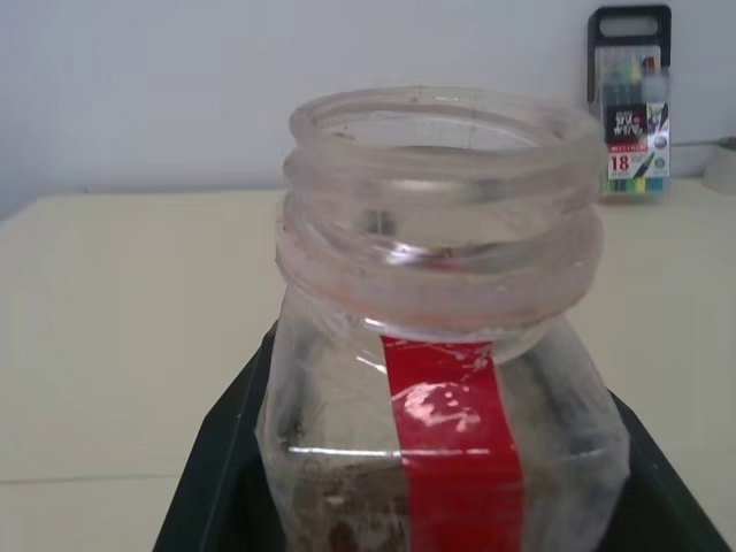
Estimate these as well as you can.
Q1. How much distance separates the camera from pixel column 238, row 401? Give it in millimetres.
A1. 69 millimetres

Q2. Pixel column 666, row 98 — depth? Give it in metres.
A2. 0.460 metres

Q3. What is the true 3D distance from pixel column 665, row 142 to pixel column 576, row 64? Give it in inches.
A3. 4.9 inches

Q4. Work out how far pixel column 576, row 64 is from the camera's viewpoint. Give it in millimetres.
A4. 489 millimetres

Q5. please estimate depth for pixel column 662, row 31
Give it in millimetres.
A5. 465 millimetres

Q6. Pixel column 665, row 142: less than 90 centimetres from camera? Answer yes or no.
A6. yes

